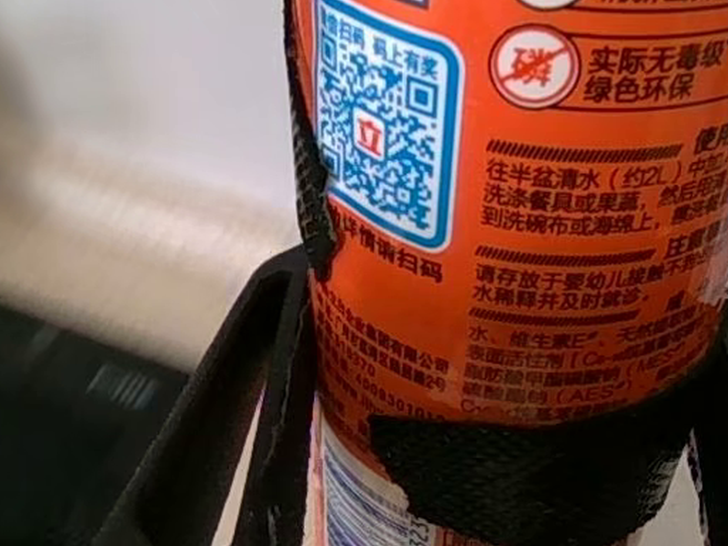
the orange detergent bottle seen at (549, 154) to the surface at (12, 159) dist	44.2 centimeters
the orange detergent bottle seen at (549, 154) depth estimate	8.4 centimeters
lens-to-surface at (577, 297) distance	9.3 centimeters
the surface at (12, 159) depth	47.9 centimeters
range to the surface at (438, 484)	11.1 centimeters
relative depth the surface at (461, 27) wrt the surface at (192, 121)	-33.5 centimeters
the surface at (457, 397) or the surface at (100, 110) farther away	the surface at (100, 110)
